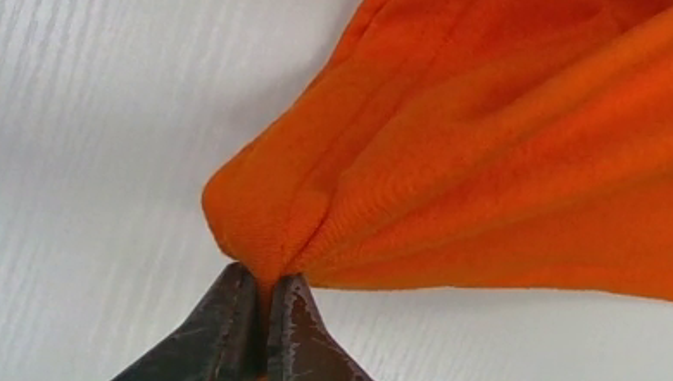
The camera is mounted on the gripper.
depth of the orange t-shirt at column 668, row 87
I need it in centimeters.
About 22.9 centimeters

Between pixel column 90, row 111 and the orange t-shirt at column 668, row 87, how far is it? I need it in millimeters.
About 175 millimeters

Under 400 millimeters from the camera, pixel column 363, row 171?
Yep

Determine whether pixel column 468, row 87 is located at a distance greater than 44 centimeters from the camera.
Nope

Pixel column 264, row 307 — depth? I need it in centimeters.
About 12.6 centimeters

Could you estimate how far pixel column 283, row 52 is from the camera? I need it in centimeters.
About 22.5 centimeters

